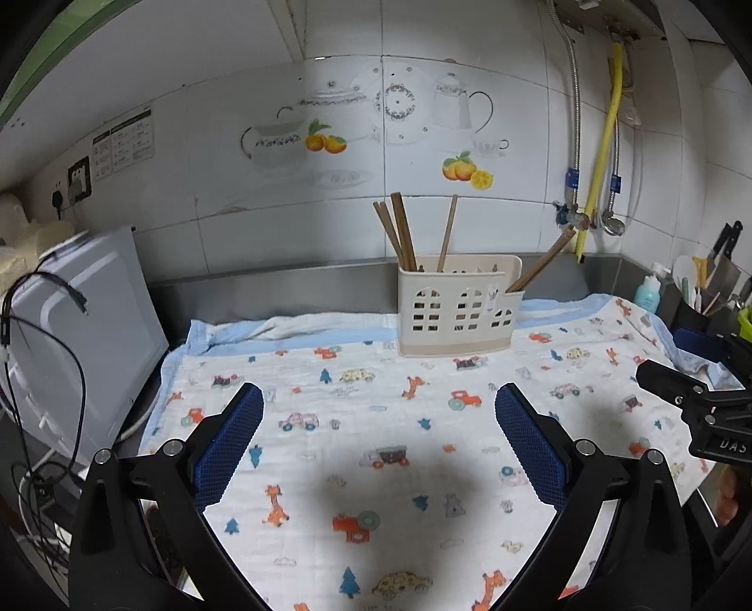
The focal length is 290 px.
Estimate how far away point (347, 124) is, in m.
0.39
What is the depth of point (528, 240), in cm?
53.5
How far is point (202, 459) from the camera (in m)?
0.06
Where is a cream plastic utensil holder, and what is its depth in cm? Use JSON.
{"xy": [455, 312], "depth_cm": 40.5}
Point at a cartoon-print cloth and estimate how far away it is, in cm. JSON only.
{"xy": [379, 489], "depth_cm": 25.4}
